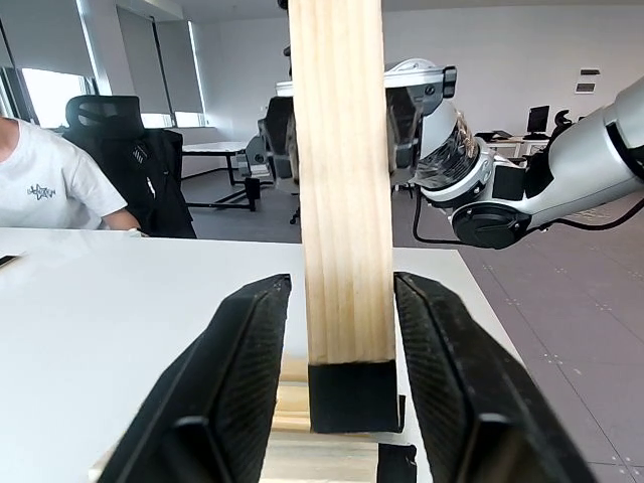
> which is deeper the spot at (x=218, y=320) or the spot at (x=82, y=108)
The spot at (x=82, y=108).
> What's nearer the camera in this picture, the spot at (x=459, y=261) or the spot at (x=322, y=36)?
The spot at (x=322, y=36).
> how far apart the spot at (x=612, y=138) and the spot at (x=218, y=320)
0.316 metres.
